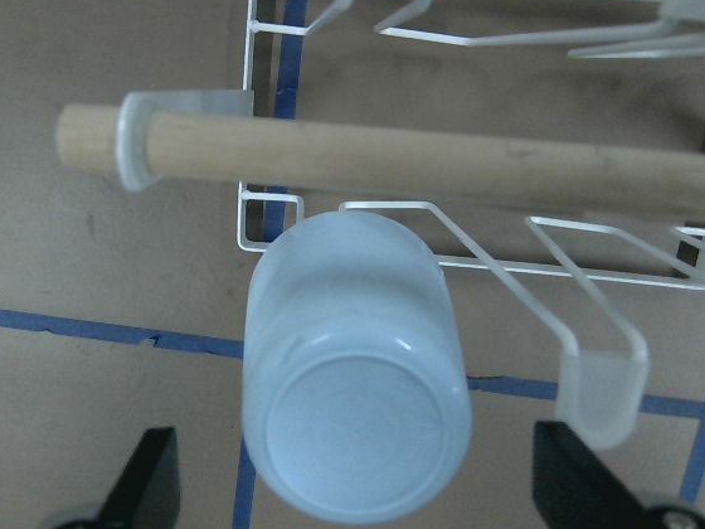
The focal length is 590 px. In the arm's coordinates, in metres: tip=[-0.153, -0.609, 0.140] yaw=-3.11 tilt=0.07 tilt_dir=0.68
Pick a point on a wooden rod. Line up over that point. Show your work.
Wooden rod: at (520, 173)
Going straight down, the gripper lands at: (351, 437)
Gap right in the image: about 0.032 m
Gap up in the image: about 0.074 m
Image right, in the arm's axes = (cos(yaw), sin(yaw)) = (cos(-3.11), sin(-3.11)) = (-1.000, -0.032)
Image up, in the arm's axes = (-sin(yaw), cos(yaw)) = (0.032, -1.000)
Move = gap right * image right + gap up * image up = 0.032 * (-1.000, -0.032) + 0.074 * (0.032, -1.000) = (-0.030, -0.075) m
Goal = tip + move = (-0.153, -0.609) + (-0.030, -0.075) = (-0.183, -0.684) m
Distance to move = sqrt((-0.030)^2 + (-0.075)^2) = 0.081 m
Lined up before moving (within 0.02 m)? 0.081 >= 0.02, so no
